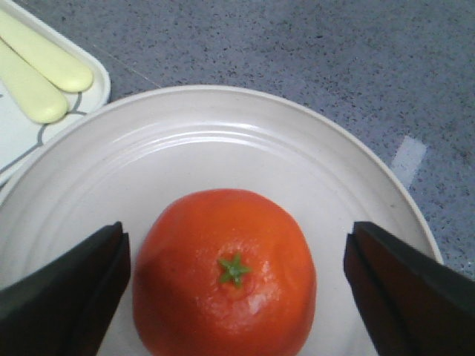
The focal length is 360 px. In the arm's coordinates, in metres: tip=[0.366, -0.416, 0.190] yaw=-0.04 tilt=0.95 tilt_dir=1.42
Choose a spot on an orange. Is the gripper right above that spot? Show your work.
Orange: at (225, 277)
Spot straight below the gripper: (235, 268)
Offset right in the image ≈ -0.003 m
Offset up in the image ≈ -0.003 m
Image right, in the arm's axes = (cos(yaw), sin(yaw)) = (cos(-0.04), sin(-0.04)) = (0.999, -0.040)
Image up, in the arm's axes = (-sin(yaw), cos(yaw)) = (0.040, 0.999)
Move = offset right × image right + offset up × image up = -0.003 × (0.999, -0.040) + (-0.003) × (0.040, 0.999) = (-0.003, -0.003) m
New position = tip + move = (0.366, -0.416) + (-0.003, -0.003) = (0.363, -0.419) m
Distance to move = √((-0.003)² + (-0.003)²) = 0.004 m
Lined up (within 0.02 m)? 0.004 < 0.02, so yes
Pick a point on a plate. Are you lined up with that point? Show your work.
Plate: at (154, 147)
Spot straight below the gripper: (235, 268)
Offset right in the image ≈ -0.036 m
Offset up in the image ≈ 0.074 m
Image right, in the arm's axes = (cos(yaw), sin(yaw)) = (cos(-0.04), sin(-0.04)) = (0.999, -0.040)
Image up, in the arm's axes = (-sin(yaw), cos(yaw)) = (0.040, 0.999)
Move = offset right × image right + offset up × image up = -0.036 × (0.999, -0.040) + 0.074 × (0.040, 0.999) = (-0.033, 0.075) m
New position = tip + move = (0.366, -0.416) + (-0.033, 0.075) = (0.333, -0.341) m
Distance to move = √((-0.033)² + 0.075²) = 0.082 m
Lined up (within 0.02 m)? 0.082 ≥ 0.02, so no
